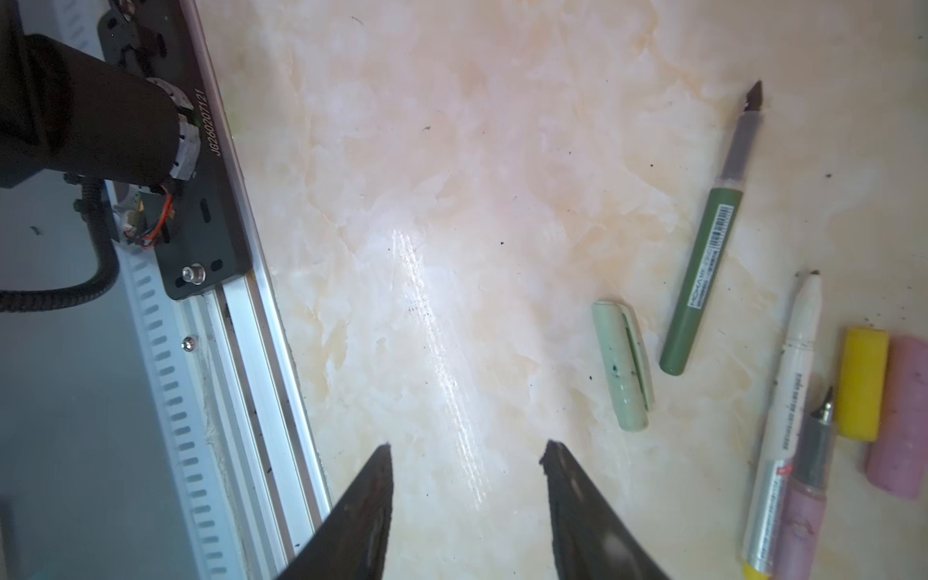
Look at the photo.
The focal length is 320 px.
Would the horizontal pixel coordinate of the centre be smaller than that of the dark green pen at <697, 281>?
yes
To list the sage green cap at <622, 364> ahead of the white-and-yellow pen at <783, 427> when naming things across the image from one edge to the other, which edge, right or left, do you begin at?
left
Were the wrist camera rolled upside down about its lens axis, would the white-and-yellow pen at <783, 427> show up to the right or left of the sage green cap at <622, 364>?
left
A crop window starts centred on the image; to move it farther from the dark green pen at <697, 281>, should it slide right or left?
left
